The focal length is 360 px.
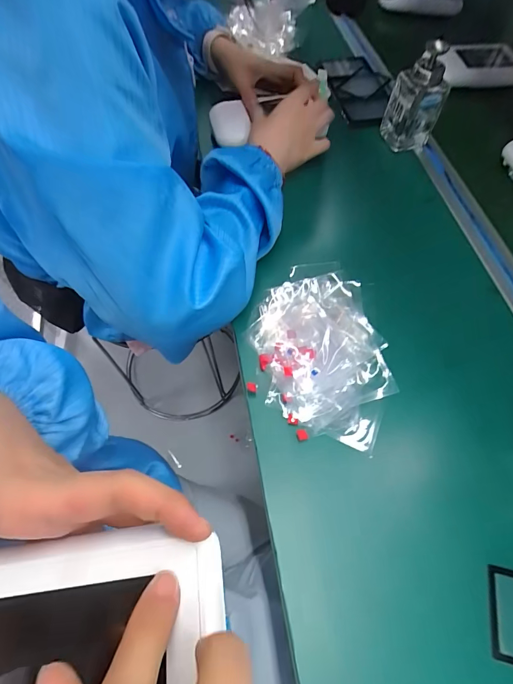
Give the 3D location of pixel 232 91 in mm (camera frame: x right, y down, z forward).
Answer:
(-41, -427, 610)

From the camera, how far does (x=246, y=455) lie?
1078 mm

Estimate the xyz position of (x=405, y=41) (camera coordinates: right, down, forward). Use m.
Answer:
(0.347, -0.697, 0.827)

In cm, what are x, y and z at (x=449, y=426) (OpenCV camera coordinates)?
(21.2, 9.3, 39.7)

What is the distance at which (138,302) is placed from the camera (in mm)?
307

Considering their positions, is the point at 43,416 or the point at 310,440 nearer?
the point at 43,416

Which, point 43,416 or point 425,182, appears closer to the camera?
point 43,416

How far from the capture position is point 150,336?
345 mm

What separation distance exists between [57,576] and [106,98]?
0.292 meters

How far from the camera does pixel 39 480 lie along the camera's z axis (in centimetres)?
15.5

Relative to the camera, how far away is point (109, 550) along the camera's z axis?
0.157 metres

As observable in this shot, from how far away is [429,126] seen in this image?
51.8 centimetres

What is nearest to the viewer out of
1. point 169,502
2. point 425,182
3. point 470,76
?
point 169,502

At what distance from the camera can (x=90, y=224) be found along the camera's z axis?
27.1 cm

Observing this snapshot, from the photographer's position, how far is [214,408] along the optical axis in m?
1.120

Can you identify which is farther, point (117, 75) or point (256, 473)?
point (256, 473)

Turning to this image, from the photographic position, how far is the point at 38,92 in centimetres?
25.3

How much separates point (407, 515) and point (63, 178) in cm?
41.8

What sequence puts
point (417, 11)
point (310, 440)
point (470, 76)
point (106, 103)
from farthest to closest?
point (417, 11) → point (470, 76) → point (310, 440) → point (106, 103)

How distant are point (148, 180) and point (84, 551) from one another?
0.799 ft

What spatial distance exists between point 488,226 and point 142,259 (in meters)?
0.429

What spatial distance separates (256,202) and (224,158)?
0.200 feet

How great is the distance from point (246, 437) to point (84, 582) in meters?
0.967
